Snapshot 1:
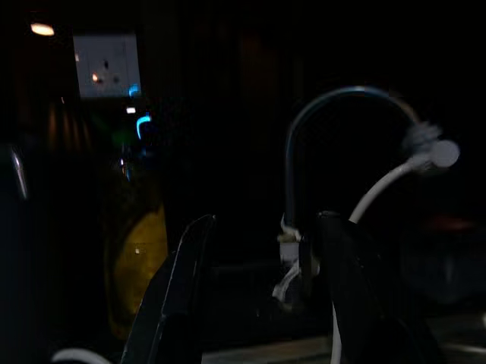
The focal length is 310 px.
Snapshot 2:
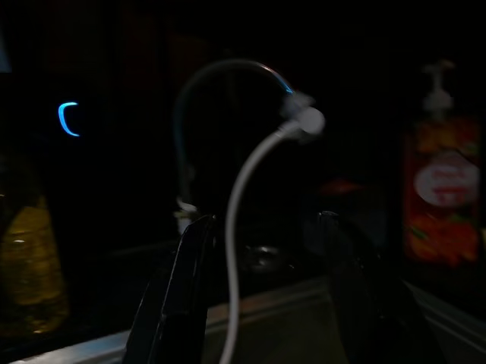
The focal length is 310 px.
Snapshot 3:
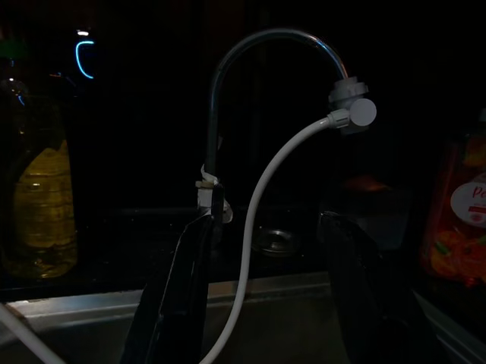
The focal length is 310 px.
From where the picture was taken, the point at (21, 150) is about 13.0 inches away.
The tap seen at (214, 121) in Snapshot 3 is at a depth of 14.5 inches.
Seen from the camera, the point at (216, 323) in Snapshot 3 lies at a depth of 14.8 inches.
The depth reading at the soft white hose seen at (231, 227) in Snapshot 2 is 14.9 inches.
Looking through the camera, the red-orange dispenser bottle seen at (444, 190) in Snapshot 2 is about 16.1 inches away.
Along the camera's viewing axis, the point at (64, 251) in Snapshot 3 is 14.4 inches out.
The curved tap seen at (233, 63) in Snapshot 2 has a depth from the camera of 14.5 inches.
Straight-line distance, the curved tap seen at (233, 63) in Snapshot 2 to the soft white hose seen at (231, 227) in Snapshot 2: 7.9 inches.
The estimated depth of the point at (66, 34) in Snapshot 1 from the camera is 15.7 inches.
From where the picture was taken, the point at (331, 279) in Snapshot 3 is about 3.6 inches away.
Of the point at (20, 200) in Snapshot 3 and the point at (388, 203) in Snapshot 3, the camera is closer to the point at (20, 200) in Snapshot 3.
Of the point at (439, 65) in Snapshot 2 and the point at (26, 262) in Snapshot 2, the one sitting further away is the point at (439, 65) in Snapshot 2.
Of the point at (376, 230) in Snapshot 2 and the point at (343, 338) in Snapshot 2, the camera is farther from the point at (376, 230) in Snapshot 2.
